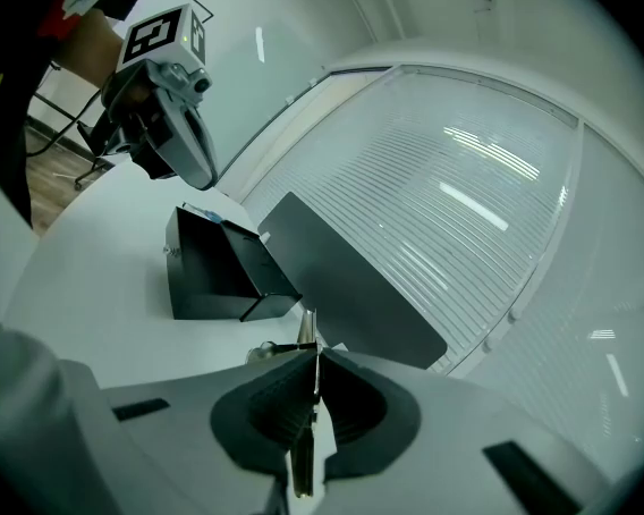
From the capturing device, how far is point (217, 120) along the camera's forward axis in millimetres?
1257

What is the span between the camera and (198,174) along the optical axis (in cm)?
12.8

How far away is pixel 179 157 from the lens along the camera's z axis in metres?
0.110

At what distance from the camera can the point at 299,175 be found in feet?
2.726

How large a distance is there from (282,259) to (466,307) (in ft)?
1.944

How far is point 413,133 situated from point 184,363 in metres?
0.981

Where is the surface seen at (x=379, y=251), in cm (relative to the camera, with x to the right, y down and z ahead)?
(17.5, -2.0, 50.7)

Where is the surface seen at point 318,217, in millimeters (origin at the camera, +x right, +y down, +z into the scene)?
(-14, -146, 608)

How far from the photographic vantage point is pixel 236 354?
0.742ft

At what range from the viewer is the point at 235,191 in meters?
1.990

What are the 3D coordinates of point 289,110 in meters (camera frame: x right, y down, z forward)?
(-0.346, -1.616, 1.541)

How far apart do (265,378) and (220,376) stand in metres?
0.021

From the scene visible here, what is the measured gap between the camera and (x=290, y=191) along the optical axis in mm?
817

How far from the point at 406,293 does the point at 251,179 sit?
2264 millimetres

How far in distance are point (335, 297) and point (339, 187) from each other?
1.474 feet

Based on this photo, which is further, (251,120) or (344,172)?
(251,120)

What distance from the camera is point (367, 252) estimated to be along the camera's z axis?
524mm

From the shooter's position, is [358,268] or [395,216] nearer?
[358,268]

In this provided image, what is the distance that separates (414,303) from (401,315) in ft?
0.201

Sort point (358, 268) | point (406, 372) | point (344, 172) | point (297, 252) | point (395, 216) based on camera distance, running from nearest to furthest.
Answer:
point (406, 372) → point (358, 268) → point (395, 216) → point (297, 252) → point (344, 172)

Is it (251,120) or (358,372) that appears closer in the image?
(358,372)

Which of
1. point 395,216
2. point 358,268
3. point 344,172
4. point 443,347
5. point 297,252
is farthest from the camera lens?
point 344,172

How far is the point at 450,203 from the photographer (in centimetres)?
44.3
